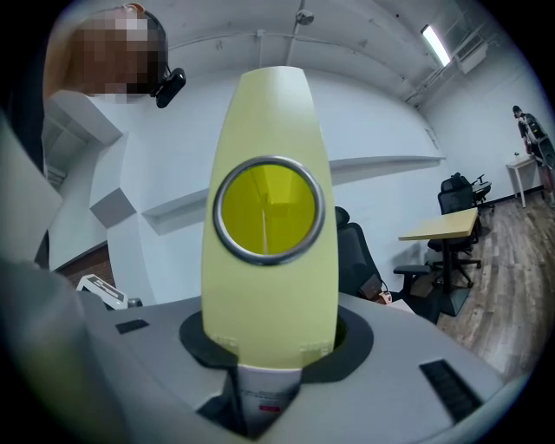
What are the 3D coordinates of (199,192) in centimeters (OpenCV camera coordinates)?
(-49.3, -18.5, 75.1)

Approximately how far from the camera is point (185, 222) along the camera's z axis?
83.7 cm

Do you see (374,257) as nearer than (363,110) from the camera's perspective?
Yes

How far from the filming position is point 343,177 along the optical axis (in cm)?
108.2

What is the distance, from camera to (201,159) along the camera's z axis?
0.752m

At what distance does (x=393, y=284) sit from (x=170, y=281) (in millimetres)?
2022

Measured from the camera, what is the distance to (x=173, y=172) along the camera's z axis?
2.332 feet

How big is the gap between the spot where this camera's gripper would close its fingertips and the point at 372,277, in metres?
0.965

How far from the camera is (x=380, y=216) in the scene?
109.1 centimetres

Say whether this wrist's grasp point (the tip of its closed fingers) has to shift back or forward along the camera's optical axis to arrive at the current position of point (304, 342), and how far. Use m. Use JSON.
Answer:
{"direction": "back", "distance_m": 0.060}

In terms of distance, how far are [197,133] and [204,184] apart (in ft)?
1.458

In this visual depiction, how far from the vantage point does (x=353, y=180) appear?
1.095m

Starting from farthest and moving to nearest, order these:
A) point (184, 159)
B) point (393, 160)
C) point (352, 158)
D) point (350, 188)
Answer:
point (393, 160)
point (350, 188)
point (352, 158)
point (184, 159)

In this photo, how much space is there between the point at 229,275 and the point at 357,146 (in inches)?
54.25

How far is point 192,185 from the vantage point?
2.382ft

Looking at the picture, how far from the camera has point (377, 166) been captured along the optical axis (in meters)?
1.195

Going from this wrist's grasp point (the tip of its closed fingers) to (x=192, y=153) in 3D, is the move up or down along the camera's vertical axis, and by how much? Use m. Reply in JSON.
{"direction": "up", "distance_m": 0.514}

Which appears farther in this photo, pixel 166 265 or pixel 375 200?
pixel 375 200

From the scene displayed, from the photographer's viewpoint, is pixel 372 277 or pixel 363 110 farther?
pixel 363 110

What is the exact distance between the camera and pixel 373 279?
2.382 ft

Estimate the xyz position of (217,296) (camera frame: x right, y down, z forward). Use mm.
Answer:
(-27, 34, 51)

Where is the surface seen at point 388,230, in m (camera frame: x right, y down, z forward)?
(1.110, 0.092, 1.086)

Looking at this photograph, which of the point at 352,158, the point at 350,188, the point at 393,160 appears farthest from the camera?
the point at 393,160

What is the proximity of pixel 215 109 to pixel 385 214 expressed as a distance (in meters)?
1.836

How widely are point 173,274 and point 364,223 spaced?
159.6cm

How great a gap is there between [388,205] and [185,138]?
1931 mm

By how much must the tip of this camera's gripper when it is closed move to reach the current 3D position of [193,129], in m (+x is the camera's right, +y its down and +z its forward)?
(-0.626, -0.745, 0.663)
